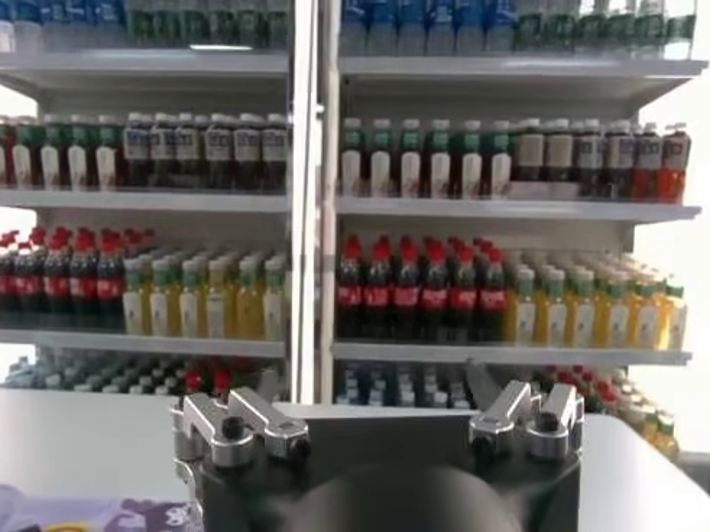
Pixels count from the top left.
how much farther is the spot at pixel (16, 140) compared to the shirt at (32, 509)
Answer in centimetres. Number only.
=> 81.7
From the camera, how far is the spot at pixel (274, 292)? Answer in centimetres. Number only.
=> 118.4
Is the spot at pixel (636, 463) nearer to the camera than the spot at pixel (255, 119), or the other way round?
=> spot at pixel (636, 463)
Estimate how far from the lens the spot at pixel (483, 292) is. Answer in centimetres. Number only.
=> 115.6
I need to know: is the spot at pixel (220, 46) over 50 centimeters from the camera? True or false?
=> true
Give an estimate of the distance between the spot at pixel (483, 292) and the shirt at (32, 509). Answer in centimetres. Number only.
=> 96.6
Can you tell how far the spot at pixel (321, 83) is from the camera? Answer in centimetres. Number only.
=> 104.4
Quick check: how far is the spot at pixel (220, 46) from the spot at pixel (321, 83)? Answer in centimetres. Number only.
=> 34.8
